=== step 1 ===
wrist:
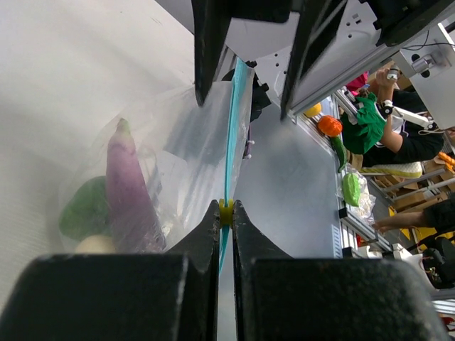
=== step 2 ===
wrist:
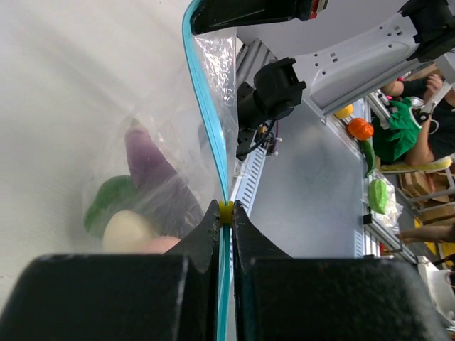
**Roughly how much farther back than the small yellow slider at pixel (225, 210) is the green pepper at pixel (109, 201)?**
0.193 m

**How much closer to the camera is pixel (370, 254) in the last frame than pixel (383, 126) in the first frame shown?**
0.643 m

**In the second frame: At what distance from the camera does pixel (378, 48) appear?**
0.435 m

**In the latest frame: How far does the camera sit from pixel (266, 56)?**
0.752 m

